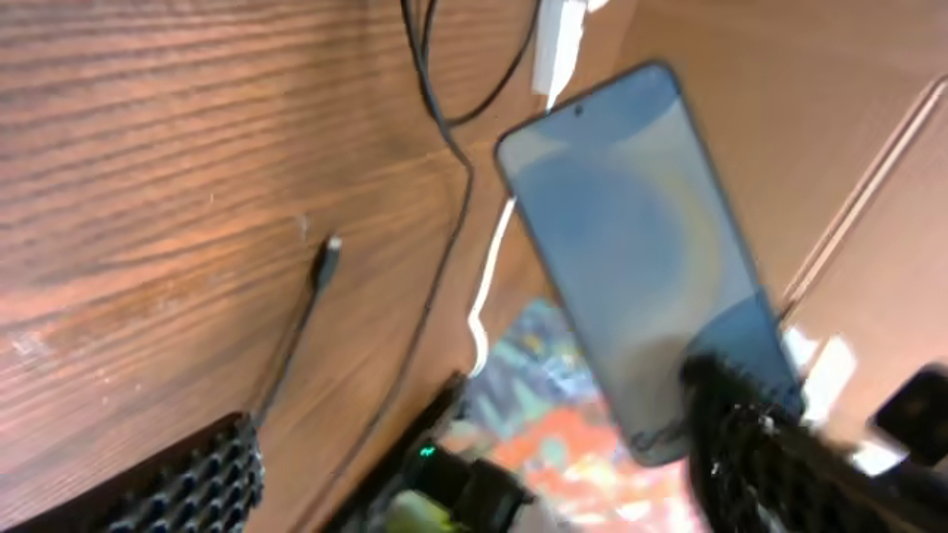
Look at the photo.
Gripper-to-phone at (603, 163) alignment offset, please. Measure in centimetres. Return JSON. Positive means left and up. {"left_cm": -5.1, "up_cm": 2.6}
What's the remaining forward stroke to the phone at (603, 163) (centimetres)? Return JSON. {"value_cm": 11.6}
